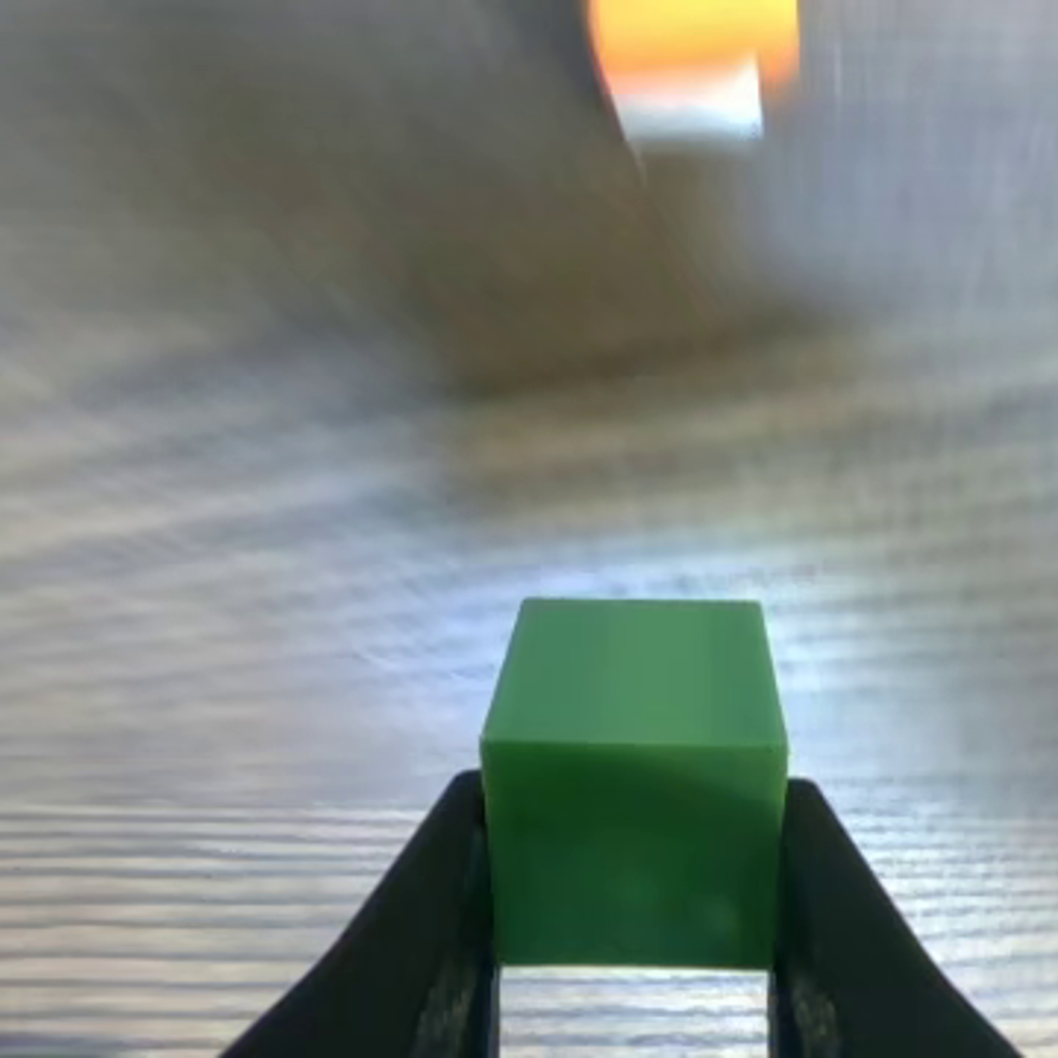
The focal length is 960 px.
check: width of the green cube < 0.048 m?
yes
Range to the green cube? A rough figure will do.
Estimated at 0.08 m.
